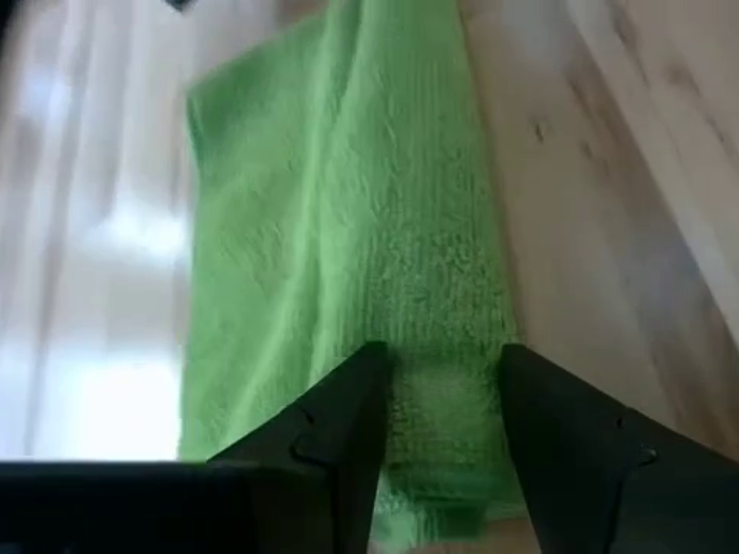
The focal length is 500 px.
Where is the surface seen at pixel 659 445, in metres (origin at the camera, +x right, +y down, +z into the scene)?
(0.037, 0.022, 0.061)

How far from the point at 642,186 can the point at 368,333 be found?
0.077m

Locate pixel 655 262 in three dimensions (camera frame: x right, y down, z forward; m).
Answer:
(0.067, -0.003, 0.112)

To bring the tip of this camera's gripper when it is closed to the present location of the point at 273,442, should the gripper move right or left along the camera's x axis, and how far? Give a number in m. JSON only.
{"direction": "left", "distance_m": 0.031}

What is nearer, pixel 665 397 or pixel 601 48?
pixel 665 397

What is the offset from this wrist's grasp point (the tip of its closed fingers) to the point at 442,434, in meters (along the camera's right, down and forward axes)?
(-0.004, 0.012, -0.008)

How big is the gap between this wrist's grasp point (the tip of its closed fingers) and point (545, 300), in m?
0.033

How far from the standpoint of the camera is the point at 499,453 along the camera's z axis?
0.099 meters

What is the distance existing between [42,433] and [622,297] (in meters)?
0.245

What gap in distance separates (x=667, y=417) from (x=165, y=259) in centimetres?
19.6

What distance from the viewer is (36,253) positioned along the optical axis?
11.56 inches

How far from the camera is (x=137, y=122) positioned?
277 mm

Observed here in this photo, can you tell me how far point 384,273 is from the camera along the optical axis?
0.390ft

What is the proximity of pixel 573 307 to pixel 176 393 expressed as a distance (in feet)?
0.472

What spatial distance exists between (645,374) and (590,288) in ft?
0.078

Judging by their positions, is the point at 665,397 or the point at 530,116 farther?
the point at 530,116

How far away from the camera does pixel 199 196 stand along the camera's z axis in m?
0.198

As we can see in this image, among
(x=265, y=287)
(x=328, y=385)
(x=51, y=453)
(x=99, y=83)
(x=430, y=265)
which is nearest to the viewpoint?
(x=328, y=385)

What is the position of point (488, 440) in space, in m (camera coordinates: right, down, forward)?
(0.024, 0.033, 0.099)

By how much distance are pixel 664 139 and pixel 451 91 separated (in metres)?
0.058

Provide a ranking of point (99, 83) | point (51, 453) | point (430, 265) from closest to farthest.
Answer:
point (430, 265), point (51, 453), point (99, 83)

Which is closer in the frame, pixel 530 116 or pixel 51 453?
pixel 530 116

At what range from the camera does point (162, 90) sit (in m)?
0.273

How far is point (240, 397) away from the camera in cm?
15.4

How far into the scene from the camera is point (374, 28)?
0.493 feet

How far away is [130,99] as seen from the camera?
0.291 meters

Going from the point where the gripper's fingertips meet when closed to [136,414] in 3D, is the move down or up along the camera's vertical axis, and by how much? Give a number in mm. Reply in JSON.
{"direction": "down", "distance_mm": 33}
